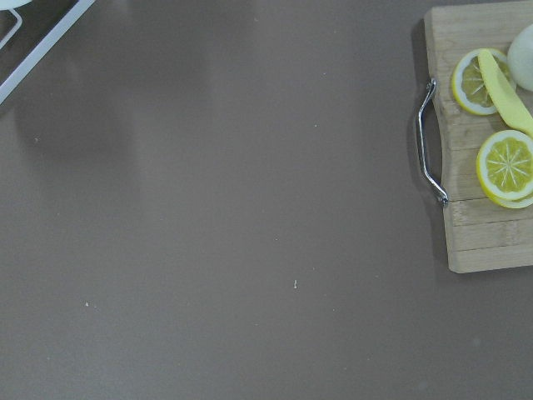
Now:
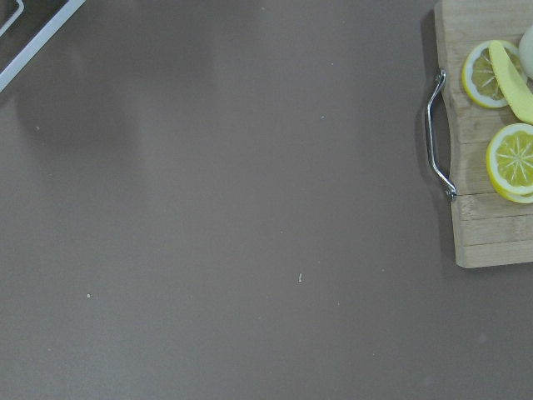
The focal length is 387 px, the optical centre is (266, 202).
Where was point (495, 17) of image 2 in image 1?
[483, 26]
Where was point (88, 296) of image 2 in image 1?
[87, 304]
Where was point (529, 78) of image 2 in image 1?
[518, 85]
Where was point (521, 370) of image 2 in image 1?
[515, 373]
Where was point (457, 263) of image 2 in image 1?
[450, 268]
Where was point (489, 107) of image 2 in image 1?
[479, 115]
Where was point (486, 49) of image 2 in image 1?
[475, 57]
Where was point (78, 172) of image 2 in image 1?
[76, 182]
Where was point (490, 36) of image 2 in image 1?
[479, 44]
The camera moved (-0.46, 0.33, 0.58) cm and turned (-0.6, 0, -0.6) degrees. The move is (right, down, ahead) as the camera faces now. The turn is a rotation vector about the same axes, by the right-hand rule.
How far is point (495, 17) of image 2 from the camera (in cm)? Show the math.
In image 1: (483, 26)
Lens distortion: small
With the camera's turn undone = (483, 26) rotated by (0.6, 0, 0.6) degrees = (486, 23)
Shift in x = 486 - 495 = -9 px, too small to triangulate
Depth ≈ 33.9 cm
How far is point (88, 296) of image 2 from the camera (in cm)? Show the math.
In image 1: (87, 304)
Lens distortion: small
With the camera's turn undone = (87, 304) rotated by (0.6, 0, 0.6) degrees = (86, 298)
Shift in x = 86 - 88 = -2 px, too small to triangulate
Depth ≈ 34.3 cm
